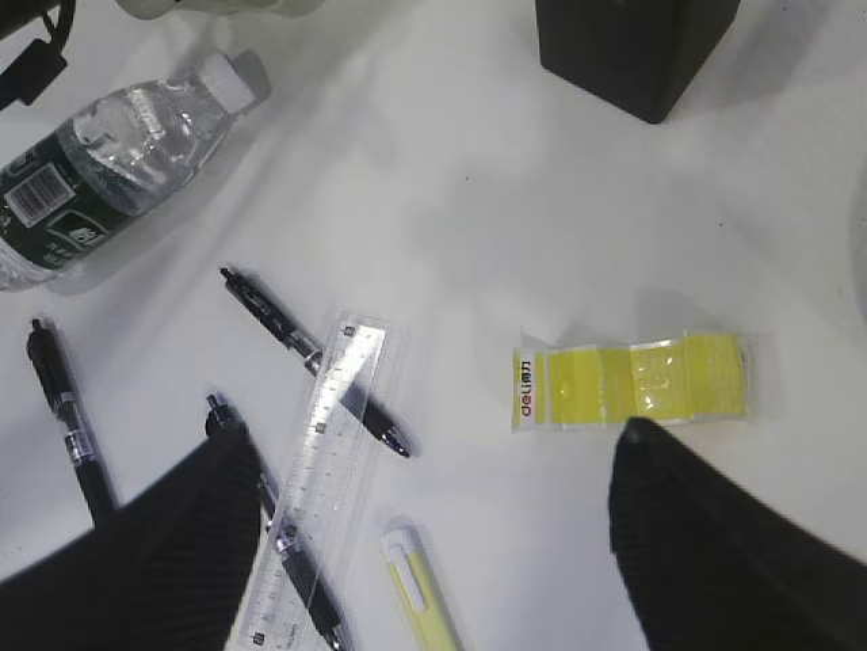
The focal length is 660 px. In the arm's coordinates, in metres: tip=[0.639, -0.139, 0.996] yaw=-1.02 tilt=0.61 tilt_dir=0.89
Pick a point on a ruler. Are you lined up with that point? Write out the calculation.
Ruler: at (275, 624)
Going straight down, the gripper lands at: (516, 412)
Offset right in the image ≈ -0.118 m
Offset up in the image ≈ -0.099 m
Image right, in the arm's axes = (cos(yaw), sin(yaw)) = (cos(-1.02), sin(-1.02)) = (0.523, -0.852)
Image up, in the arm's axes = (-sin(yaw), cos(yaw)) = (0.852, 0.523)
Move = offset right × image right + offset up × image up = -0.118 × (0.523, -0.852) + (-0.099) × (0.852, 0.523) = (-0.146, 0.049) m
Goal = tip + move = (0.639, -0.139) + (-0.146, 0.049) = (0.493, -0.090) m
Distance to move = √((-0.146)² + 0.049²) = 0.154 m
Lined up (within 0.02 m)? 0.154 ≥ 0.02, so no
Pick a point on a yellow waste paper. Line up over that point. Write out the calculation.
Yellow waste paper: at (687, 379)
Going straight down, the gripper lands at: (516, 412)
Offset right in the image ≈ 0.075 m
Offset up in the image ≈ 0.015 m
Image right, in the arm's axes = (cos(yaw), sin(yaw)) = (cos(-1.02), sin(-1.02)) = (0.523, -0.852)
Image up, in the arm's axes = (-sin(yaw), cos(yaw)) = (0.852, 0.523)
Move = offset right × image right + offset up × image up = 0.075 × (0.523, -0.852) + 0.015 × (0.852, 0.523) = (0.052, -0.056) m
Goal = tip + move = (0.639, -0.139) + (0.052, -0.056) = (0.691, -0.195) m
Distance to move = √(0.052² + (-0.056)²) = 0.076 m
Lined up before the move (within 0.02 m)? 0.076 ≥ 0.02, so no
